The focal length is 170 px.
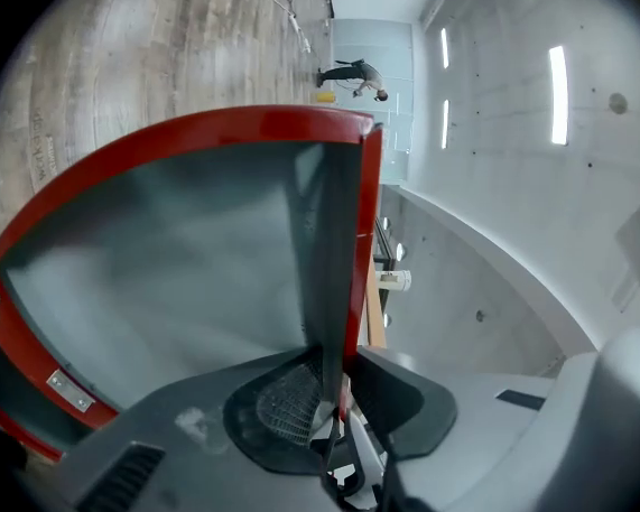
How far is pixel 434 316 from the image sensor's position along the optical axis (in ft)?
13.017

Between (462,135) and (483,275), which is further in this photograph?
(462,135)

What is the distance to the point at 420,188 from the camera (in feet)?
14.497

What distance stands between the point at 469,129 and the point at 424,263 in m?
4.049

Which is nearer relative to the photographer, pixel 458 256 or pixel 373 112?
pixel 458 256

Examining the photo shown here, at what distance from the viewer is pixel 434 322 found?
3.916 meters

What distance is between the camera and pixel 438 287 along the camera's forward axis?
13.015 feet

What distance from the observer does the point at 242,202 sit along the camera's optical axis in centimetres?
7.8

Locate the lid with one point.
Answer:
(196, 260)

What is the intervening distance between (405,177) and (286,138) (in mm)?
5768

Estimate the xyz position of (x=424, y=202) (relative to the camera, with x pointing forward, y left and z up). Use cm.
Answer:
(300.6, -209.1, 111.8)

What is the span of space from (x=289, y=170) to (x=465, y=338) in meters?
4.377

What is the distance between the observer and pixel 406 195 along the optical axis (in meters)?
4.144

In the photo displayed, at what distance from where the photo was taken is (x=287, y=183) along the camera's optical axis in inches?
3.01

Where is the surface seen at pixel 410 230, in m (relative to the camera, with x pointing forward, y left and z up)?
(6.124, -3.565, 1.052)

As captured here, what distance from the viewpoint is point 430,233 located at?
15.114 feet

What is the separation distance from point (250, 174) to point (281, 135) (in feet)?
0.091

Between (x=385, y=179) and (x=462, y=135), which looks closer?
(x=462, y=135)
